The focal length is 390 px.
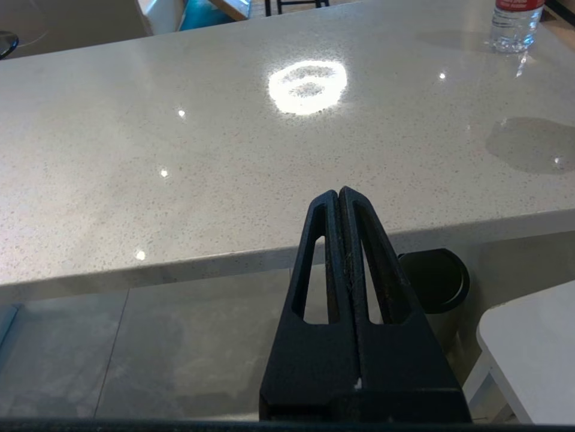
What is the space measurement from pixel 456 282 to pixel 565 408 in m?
0.59

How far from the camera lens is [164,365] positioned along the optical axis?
1200mm

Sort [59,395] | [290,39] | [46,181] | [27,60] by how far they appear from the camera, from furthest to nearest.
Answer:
1. [59,395]
2. [27,60]
3. [290,39]
4. [46,181]

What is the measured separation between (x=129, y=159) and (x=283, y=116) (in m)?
0.22

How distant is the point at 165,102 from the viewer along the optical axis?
0.62 metres

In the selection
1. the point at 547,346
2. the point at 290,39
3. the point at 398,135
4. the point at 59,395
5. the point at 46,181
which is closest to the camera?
the point at 547,346

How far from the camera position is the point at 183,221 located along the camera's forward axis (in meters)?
0.44

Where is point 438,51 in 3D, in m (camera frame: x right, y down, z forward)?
(0.239, -0.260, 0.594)

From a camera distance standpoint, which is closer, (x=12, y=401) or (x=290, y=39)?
(x=290, y=39)

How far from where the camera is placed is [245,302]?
1297 mm

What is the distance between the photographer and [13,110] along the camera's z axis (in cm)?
68.4

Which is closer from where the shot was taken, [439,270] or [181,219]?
[181,219]

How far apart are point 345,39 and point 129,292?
1.15 m

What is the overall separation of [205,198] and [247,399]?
832 mm

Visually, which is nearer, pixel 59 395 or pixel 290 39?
pixel 290 39

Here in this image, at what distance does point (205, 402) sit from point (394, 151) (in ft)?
3.15

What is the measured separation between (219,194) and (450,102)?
329mm

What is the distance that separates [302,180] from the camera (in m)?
0.45

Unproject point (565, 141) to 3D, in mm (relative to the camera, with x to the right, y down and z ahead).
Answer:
(324, -86, 427)

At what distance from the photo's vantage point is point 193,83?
0.65 meters

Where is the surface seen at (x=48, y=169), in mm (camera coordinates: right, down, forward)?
(-332, -64, 551)

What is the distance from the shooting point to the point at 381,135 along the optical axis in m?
0.48

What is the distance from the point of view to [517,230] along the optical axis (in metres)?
0.38
